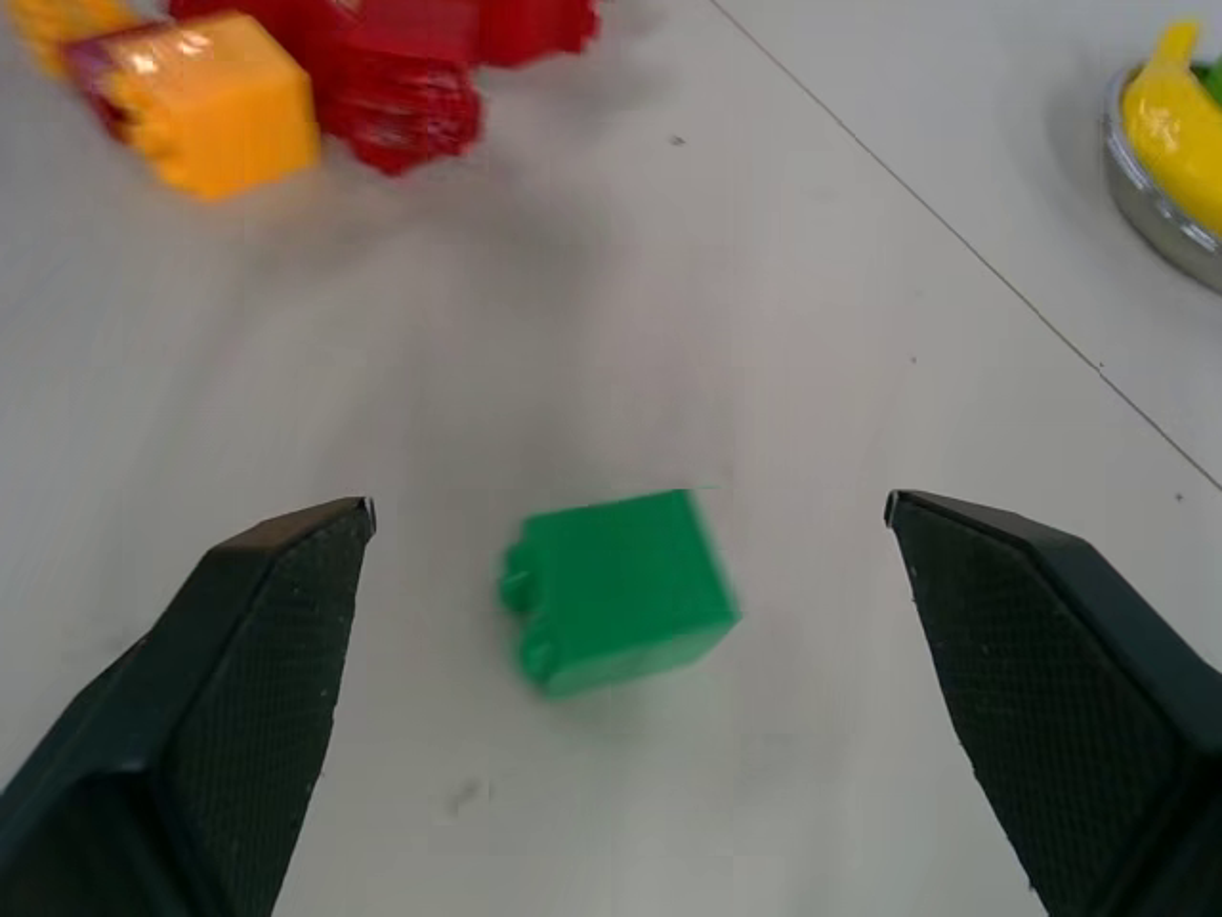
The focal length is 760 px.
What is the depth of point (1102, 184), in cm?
30.3
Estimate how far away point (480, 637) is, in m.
0.163
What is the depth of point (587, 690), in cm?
16.1
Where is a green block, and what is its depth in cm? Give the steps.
Pixel: (617, 593)
Edges: (595, 506), (637, 677)
Size in the image = sqrt((637 - 595)**2 + (677 - 506)**2) = 176 px
Physical size ~ 3.7 cm
Distance from the camera = focal length * physical size / size in the image = 760 * 3.7 / 176 = 16.0 cm
